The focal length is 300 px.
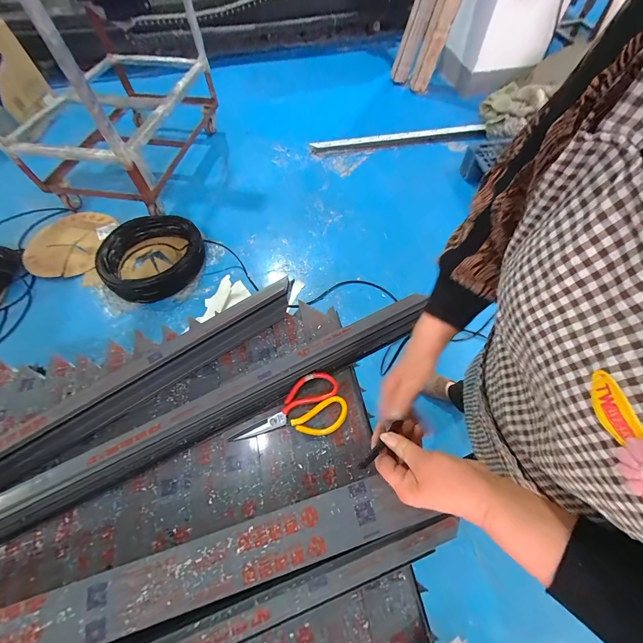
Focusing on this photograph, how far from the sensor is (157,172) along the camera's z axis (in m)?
1.790

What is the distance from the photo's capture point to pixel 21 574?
44.0 cm

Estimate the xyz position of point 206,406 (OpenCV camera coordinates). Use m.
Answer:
(-0.188, 0.138, 0.483)

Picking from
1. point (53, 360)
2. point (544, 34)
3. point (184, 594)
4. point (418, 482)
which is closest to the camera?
point (418, 482)

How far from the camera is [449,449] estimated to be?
1.030 meters

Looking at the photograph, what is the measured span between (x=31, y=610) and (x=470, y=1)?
9.856ft

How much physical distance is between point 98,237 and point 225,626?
1.798 meters

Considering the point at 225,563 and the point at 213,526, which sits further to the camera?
the point at 213,526

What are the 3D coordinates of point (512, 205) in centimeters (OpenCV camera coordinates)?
(19.8, -12.1, 30.8)

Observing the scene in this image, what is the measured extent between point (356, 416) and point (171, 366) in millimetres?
362

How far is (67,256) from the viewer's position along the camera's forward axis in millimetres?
1548

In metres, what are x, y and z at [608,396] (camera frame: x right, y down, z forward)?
(0.165, 0.043, 0.171)

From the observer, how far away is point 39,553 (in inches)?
17.69

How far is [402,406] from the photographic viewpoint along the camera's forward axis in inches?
14.05

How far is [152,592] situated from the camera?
0.369 metres

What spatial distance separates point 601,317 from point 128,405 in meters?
0.656

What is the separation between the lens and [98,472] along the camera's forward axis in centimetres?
45.9

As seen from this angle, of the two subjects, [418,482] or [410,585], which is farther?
[410,585]

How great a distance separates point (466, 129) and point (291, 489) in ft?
7.135

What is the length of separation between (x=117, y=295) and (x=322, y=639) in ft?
4.763

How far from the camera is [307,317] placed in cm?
63.7

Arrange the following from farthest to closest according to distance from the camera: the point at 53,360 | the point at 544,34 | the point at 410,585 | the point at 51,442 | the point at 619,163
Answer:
the point at 544,34 > the point at 53,360 > the point at 51,442 > the point at 410,585 > the point at 619,163
